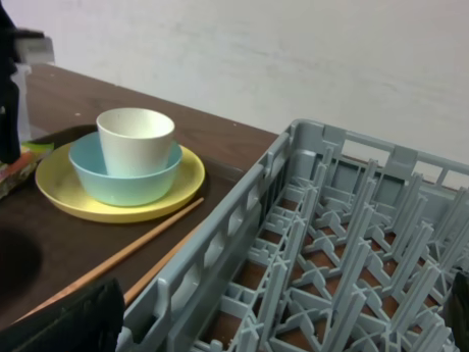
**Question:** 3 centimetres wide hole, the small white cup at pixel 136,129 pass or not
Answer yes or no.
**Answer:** No.

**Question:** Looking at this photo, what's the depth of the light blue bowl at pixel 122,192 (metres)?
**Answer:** 0.345 metres.

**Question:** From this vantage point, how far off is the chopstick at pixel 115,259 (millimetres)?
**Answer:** 298 millimetres.

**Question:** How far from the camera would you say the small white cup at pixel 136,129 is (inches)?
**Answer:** 14.5 inches.

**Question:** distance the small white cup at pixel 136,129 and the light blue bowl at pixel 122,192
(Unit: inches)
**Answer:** 2.9 inches.

